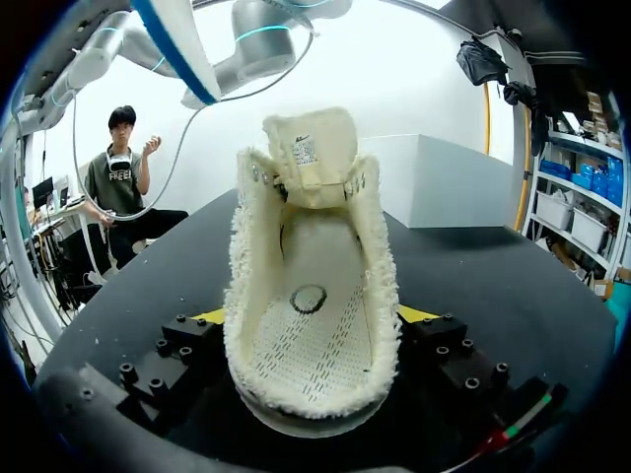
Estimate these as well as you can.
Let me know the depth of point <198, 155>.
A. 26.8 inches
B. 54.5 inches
B
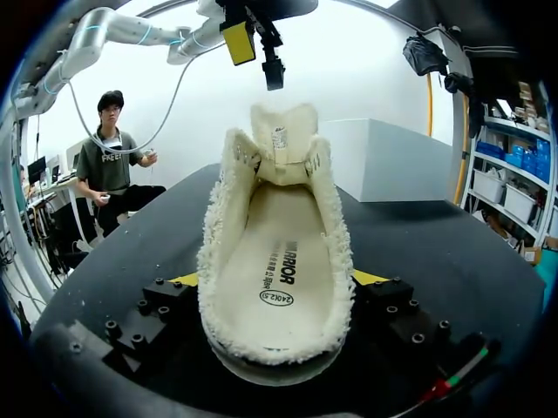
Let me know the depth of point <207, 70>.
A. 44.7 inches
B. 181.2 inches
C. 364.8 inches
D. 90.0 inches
A
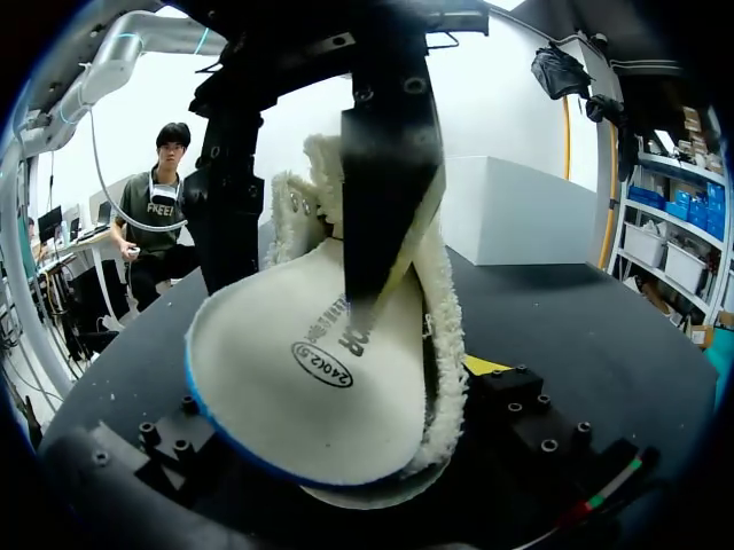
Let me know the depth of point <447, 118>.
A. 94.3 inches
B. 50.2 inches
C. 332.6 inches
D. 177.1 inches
B
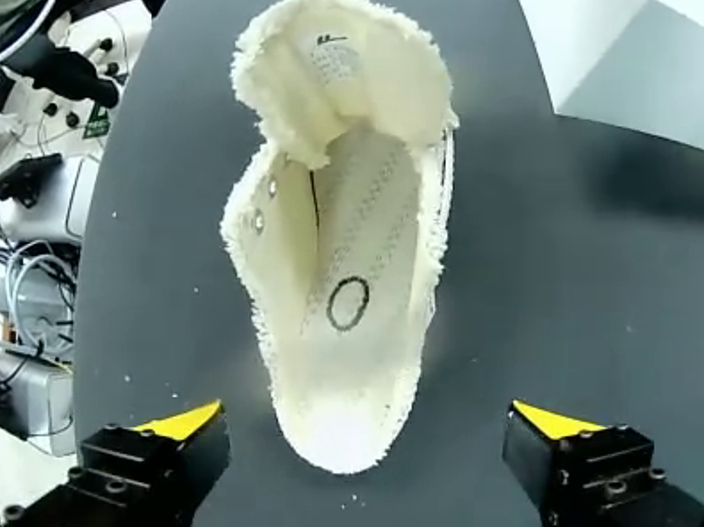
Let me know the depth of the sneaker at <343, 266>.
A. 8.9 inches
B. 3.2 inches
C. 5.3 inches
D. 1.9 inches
A
